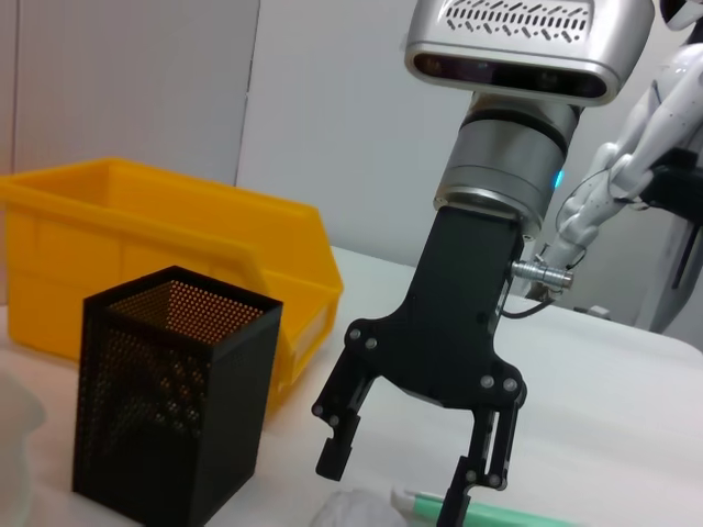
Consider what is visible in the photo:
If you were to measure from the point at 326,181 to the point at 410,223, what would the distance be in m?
0.12

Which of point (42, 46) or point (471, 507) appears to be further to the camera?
point (42, 46)

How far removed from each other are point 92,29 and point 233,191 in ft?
0.59

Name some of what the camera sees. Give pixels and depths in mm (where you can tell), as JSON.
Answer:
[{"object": "paper ball", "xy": [357, 511]}, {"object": "pen holder", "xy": [164, 407], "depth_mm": 316}]

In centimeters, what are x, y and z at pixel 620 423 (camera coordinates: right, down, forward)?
(22.3, 12.8, 54.7)

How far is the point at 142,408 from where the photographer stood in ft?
1.05

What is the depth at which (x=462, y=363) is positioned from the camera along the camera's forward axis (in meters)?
0.28

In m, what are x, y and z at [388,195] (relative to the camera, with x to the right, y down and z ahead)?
(0.058, -0.091, 0.868)

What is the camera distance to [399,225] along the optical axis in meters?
0.88

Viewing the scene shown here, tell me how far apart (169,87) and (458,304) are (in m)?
0.51

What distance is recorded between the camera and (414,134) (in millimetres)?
840

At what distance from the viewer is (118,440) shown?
33.1cm

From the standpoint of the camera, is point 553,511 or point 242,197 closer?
point 553,511

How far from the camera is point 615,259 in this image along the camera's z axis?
2.59m

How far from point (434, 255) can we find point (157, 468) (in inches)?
6.65

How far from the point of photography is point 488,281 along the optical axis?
0.932 ft

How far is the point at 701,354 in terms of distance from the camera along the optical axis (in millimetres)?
737
